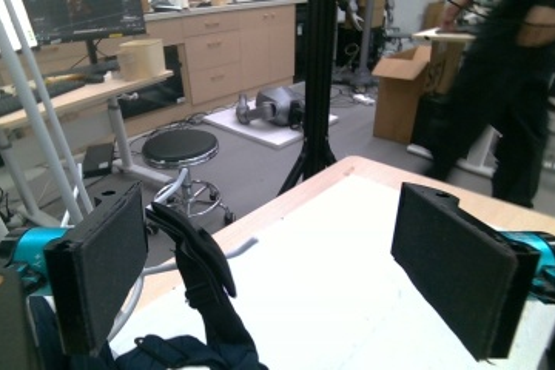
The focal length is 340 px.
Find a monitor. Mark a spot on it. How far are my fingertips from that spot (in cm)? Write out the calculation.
Where the fingertips would meet: pixel (266, 206), depth ~ 11.4 cm
Monitor: pixel (68, 20), depth ~ 152.8 cm
Forward = object depth - fingertip depth = 152.8 - 11.4 = 141.4 cm
Right of the fingertips ~ -78.7 cm
Down from the fingertips ~ -76.2 cm
Straight-line distance = sqrt(forward**2 + right**2 + down**2) = sqrt(141.4**2 + (-78.7)**2 + (-76.2)**2) = 178.9 cm
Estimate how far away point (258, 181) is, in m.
1.91
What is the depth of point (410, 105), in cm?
203.2
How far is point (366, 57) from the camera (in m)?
3.30
